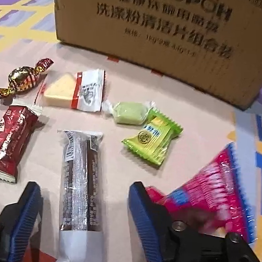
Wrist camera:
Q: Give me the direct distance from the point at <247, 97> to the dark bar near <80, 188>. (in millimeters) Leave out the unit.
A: 183
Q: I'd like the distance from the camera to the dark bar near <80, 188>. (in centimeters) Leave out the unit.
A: 11.2
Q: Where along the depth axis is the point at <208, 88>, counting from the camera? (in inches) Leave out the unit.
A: 7.9
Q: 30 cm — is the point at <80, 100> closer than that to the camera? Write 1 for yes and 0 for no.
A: 1
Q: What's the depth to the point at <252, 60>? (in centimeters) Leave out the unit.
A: 15.6
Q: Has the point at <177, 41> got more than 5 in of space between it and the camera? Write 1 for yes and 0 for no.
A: 1
